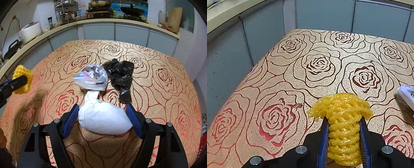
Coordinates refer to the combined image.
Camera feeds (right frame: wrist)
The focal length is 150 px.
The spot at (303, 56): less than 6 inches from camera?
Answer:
No.
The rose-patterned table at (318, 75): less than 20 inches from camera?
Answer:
Yes.
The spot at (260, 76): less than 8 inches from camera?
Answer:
No.
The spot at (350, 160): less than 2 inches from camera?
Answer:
No.
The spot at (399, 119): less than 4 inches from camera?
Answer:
No.
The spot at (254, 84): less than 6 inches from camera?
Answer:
No.
